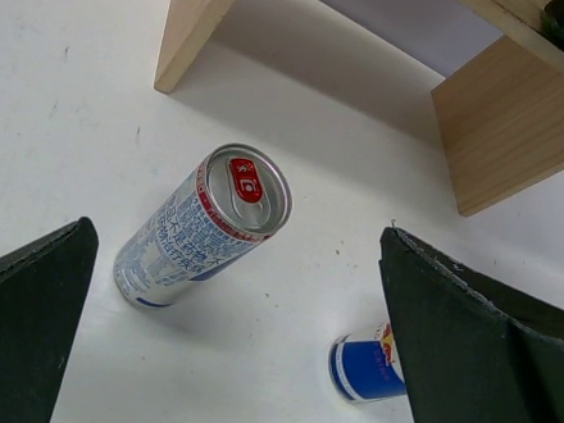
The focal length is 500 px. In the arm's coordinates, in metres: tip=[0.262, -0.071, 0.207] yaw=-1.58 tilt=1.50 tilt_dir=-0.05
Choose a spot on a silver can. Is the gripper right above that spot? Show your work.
Silver can: pixel (230, 205)
Spot straight below the gripper: (61, 372)
Error right in the picture ≈ 0.033 m
Error up in the picture ≈ 0.055 m
Picture right, in the arm's axes = (cos(yaw), sin(yaw)) = (cos(-1.58), sin(-1.58)) = (-0.009, -1.000)
Picture up, in the arm's axes = (-sin(yaw), cos(yaw)) = (1.000, -0.009)
Move = error right × picture right + error up × picture up = 0.033 × (-0.009, -1.000) + 0.055 × (1.000, -0.009) = (0.055, -0.033) m
New position = tip + move = (0.262, -0.071) + (0.055, -0.033) = (0.317, -0.104) m
Distance to move = √(0.055² + (-0.033)²) = 0.064 m
Lined up (within 0.02 m)? 0.064 ≥ 0.02, so no
